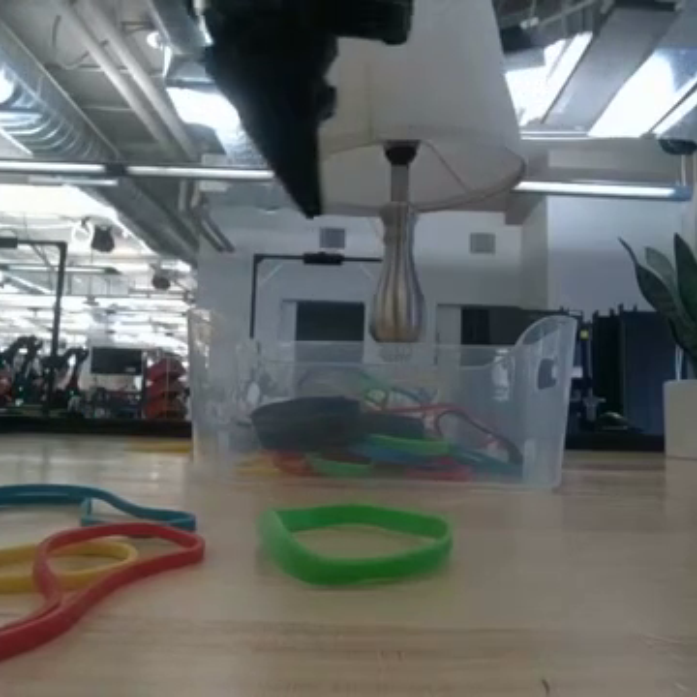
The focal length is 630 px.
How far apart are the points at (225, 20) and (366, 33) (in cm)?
9.4
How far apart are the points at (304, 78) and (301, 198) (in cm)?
5.7
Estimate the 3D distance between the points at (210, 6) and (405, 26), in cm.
10.3
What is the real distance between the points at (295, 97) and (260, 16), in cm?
3.9
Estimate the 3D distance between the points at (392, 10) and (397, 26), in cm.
1.6
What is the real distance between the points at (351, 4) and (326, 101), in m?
0.050
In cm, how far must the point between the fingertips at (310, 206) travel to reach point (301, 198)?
1.4
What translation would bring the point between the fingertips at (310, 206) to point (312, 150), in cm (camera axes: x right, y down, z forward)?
0.3, -2.4, -2.0
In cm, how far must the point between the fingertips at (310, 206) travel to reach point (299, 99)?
5.3
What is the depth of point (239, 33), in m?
0.307
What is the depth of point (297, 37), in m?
0.289
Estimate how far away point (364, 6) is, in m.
0.328
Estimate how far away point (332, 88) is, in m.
0.351
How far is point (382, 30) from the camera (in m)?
0.351
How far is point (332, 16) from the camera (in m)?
0.342
